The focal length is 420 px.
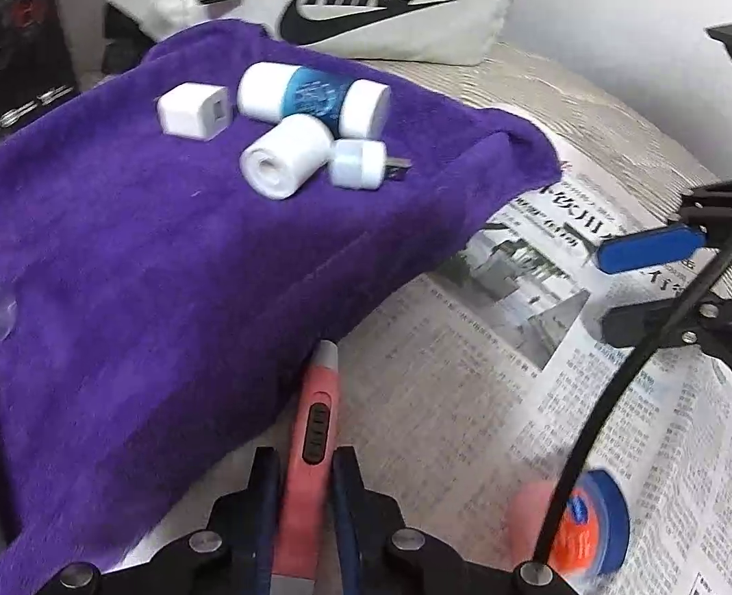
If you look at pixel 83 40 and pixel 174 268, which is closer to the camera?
pixel 174 268

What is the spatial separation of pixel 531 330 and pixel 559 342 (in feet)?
0.044

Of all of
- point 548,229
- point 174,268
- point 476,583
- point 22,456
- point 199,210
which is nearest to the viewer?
point 476,583

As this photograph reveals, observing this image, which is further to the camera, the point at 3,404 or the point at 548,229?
the point at 548,229

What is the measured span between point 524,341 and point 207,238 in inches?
5.41

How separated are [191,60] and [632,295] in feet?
0.968

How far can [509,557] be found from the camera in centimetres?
11.0

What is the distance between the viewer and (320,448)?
0.362ft

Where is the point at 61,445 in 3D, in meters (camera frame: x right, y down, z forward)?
(-0.100, 0.047, 0.106)

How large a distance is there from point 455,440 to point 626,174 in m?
0.266

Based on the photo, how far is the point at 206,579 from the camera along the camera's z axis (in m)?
0.062

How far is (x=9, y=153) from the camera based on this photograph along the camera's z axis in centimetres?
16.1

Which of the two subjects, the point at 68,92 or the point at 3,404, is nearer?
the point at 3,404

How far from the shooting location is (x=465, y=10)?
29.3 centimetres

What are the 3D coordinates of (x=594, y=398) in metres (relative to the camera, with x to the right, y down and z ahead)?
(0.094, 0.037, 0.149)

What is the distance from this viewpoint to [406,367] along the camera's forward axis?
0.486 ft

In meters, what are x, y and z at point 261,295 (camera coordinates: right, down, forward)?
(-0.038, -0.001, 0.153)

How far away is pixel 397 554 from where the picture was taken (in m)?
0.068

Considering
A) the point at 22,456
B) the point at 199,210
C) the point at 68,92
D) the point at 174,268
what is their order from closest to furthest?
1. the point at 22,456
2. the point at 174,268
3. the point at 199,210
4. the point at 68,92

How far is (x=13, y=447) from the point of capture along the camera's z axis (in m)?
0.101

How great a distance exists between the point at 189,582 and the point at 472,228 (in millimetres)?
175

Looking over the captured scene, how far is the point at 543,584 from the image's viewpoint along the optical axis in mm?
61

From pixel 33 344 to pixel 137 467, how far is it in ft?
0.294
